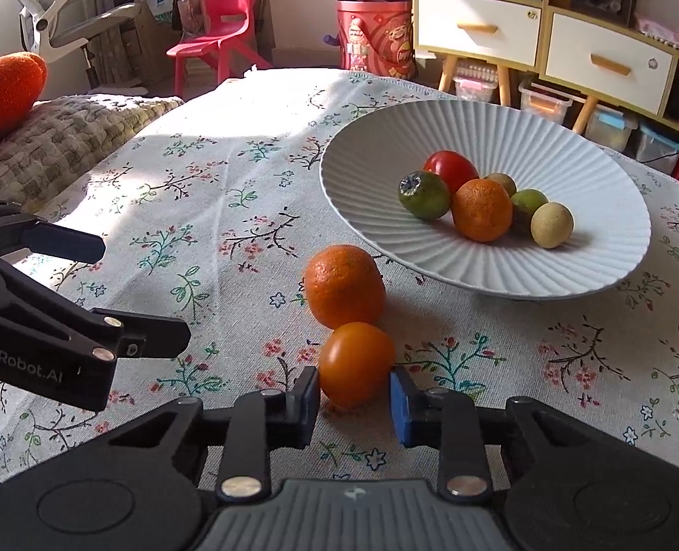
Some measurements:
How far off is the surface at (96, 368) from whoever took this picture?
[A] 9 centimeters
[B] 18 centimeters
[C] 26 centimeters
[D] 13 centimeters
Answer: A
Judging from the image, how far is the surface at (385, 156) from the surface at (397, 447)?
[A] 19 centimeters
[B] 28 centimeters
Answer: A
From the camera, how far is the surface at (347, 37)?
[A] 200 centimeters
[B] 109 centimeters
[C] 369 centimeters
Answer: B
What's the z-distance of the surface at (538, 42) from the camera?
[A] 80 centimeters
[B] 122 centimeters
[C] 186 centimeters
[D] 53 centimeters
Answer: A
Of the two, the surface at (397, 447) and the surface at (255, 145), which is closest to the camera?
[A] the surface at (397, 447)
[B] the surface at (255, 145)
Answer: A
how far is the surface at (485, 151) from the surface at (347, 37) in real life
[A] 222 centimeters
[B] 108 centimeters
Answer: B
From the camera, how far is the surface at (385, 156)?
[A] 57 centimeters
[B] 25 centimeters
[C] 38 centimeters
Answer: B
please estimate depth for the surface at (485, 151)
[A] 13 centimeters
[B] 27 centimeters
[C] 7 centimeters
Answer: B
